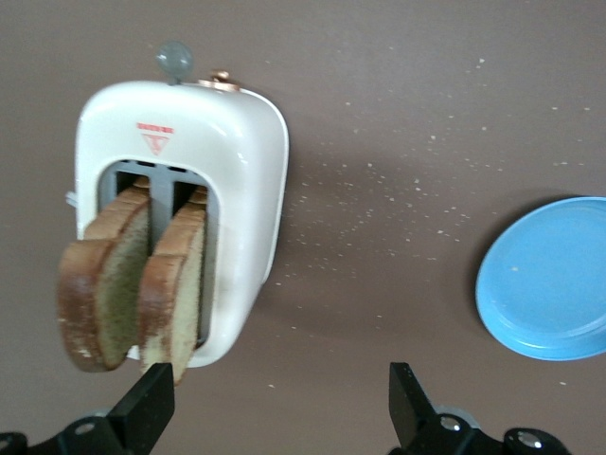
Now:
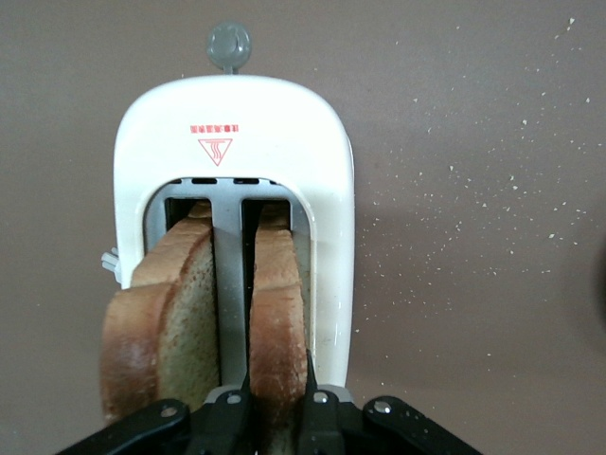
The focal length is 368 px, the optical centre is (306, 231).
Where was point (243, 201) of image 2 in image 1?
[175, 182]
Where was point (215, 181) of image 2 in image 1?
[154, 165]
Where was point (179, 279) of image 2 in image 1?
[117, 237]
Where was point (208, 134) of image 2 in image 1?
[150, 131]
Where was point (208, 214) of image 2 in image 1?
[149, 187]
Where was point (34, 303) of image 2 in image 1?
[3, 225]
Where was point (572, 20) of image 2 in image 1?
[482, 60]
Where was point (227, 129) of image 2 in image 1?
[165, 130]
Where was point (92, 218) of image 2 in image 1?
[60, 159]
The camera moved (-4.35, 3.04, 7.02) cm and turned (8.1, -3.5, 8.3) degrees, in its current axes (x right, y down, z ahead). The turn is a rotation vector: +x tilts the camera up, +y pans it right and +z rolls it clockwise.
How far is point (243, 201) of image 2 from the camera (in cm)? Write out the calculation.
Match in image 1: (175, 182)
Lens distortion: small
Without the rotation = (175, 182) rotated by (-8.1, 3.5, -8.3) degrees = (199, 252)
Disparity in y = 252 - 201 = 51 px
Pixels from centre = 252 - 231 = 21 px
Depth = (focal length * move down - pixels from centre * move ahead) / disparity = (368 * 3.04 - 21 * 7.02) / 51 = (1118.72 - 147.42) / 51 = 971.3 / 51 = 19.0 cm
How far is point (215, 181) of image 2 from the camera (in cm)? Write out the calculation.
Match in image 1: (154, 165)
Lens distortion: small
Without the rotation = (154, 165) rotated by (-8.1, 3.5, -8.3) degrees = (177, 239)
Disparity in y = 239 - 181 = 58 px
Pixels from centre = 239 - 231 = 8 px
Depth = (focal length * move down - pixels from centre * move ahead) / disparity = (368 * 3.04 - 8 * 7.02) / 58 = (1118.72 - 56.16) / 58 = 1062.56 / 58 = 18.3 cm
